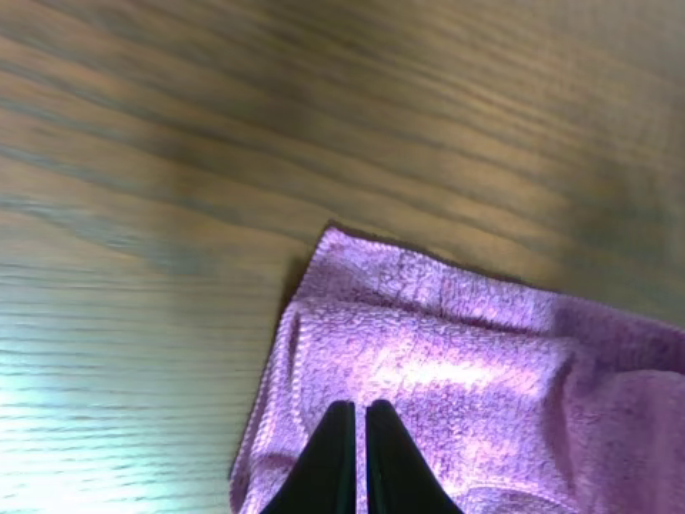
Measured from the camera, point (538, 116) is 21.4 cm away.
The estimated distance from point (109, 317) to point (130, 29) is 9.2 cm.
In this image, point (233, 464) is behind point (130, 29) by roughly 2.9 cm.
